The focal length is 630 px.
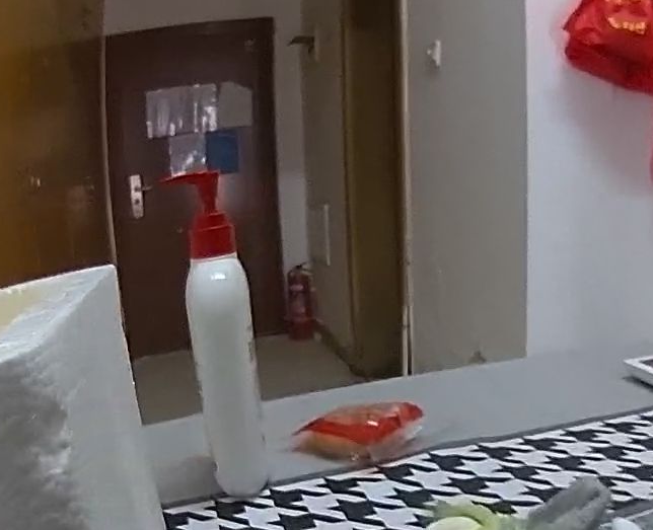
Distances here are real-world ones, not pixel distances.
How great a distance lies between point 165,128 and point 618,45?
296.1 cm

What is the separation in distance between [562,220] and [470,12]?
65.6 cm

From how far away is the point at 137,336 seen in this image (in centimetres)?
380.7

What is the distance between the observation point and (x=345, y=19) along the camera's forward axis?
9.125 feet

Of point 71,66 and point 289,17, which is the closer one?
point 71,66

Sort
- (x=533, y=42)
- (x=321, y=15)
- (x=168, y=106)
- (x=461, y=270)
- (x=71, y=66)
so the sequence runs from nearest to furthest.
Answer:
(x=533, y=42) → (x=461, y=270) → (x=71, y=66) → (x=321, y=15) → (x=168, y=106)

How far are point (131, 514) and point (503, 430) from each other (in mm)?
320

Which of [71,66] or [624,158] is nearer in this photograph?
[624,158]

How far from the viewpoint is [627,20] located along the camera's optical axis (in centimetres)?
125.8

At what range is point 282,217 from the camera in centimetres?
395.1

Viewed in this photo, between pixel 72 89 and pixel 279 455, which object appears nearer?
pixel 279 455

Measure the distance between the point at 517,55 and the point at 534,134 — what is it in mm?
207

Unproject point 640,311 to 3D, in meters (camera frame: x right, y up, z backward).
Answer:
(0.810, -0.090, -1.487)

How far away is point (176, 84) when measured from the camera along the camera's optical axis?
371.7 centimetres

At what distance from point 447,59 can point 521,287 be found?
0.76 m

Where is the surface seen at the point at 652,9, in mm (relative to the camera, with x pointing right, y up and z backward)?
(711, 672, -1275)

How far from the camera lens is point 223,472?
14.44 inches

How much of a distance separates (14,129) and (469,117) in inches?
51.86

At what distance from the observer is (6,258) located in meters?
1.57

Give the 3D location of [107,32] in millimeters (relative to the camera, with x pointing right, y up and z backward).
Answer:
(-1386, 1526, -3585)

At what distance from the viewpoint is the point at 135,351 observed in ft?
12.51

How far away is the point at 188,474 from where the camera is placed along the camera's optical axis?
409 millimetres

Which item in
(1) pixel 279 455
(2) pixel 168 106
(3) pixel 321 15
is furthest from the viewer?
(2) pixel 168 106
